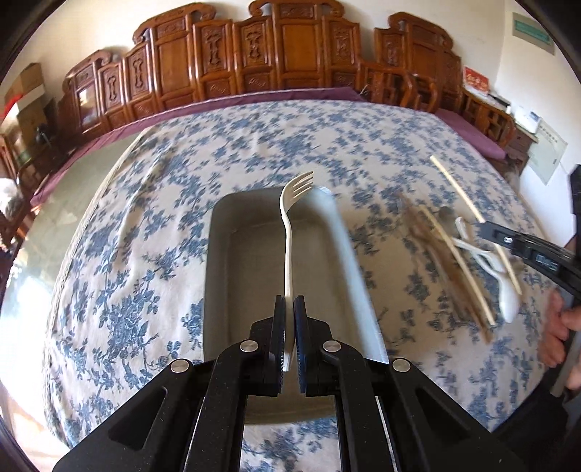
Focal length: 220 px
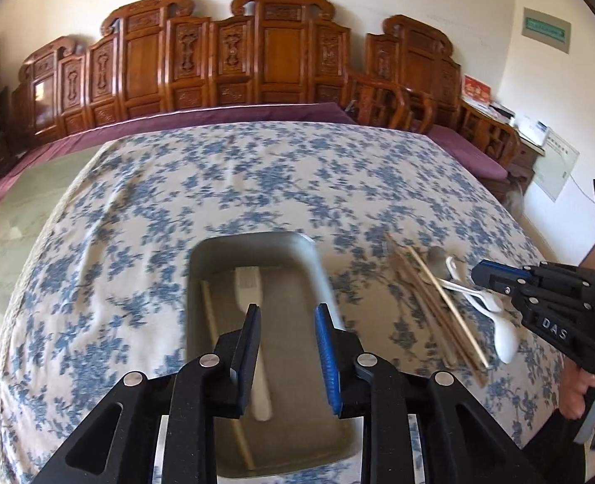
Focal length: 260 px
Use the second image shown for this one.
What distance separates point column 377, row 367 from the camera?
~7 cm.
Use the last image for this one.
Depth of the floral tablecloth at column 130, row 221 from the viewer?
~32 cm.
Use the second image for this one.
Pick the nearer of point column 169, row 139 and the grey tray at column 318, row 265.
The grey tray at column 318, row 265.
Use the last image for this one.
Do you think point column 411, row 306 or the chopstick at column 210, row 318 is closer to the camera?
The chopstick at column 210, row 318.
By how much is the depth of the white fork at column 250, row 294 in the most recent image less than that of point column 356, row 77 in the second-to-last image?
71 cm.
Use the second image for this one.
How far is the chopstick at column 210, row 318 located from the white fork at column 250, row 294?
~5 cm.
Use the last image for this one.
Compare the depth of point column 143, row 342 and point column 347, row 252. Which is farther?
Point column 347, row 252.
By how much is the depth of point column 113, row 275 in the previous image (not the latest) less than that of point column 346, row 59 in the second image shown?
85 cm.
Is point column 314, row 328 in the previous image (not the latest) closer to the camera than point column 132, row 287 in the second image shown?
Yep.
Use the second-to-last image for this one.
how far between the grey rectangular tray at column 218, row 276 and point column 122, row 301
~14 cm.
